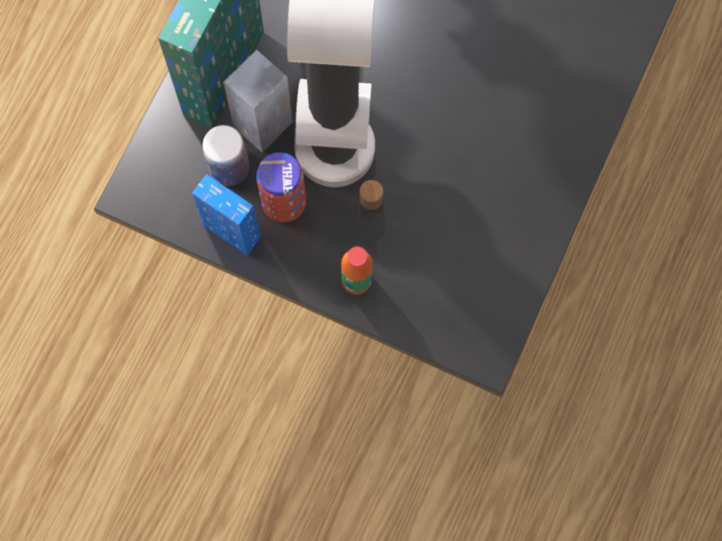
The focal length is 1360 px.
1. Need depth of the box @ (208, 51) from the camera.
2.05 m
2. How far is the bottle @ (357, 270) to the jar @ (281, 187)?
0.17 m
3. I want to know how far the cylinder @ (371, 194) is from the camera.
2.21 m
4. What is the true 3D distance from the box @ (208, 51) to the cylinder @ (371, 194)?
0.36 m
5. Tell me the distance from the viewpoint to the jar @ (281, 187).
2.09 m
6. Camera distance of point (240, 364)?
3.02 m
